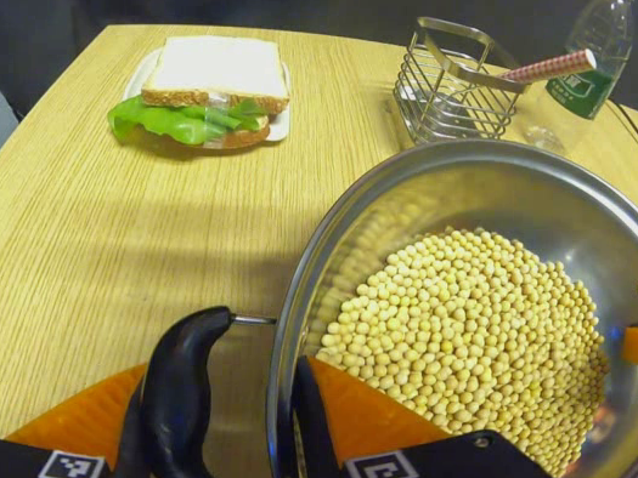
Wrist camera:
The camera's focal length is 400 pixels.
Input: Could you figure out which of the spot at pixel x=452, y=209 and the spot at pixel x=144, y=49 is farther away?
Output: The spot at pixel x=144, y=49.
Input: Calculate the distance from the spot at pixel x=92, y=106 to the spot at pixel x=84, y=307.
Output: 21.6 cm.
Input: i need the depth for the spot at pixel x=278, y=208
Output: 25.7 cm.
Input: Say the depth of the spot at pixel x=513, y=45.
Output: 46.4 cm.
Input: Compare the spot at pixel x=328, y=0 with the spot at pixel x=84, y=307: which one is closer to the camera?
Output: The spot at pixel x=84, y=307.
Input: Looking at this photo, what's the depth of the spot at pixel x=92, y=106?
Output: 28.2 cm.
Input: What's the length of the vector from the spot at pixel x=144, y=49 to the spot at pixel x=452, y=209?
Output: 37.2 cm.
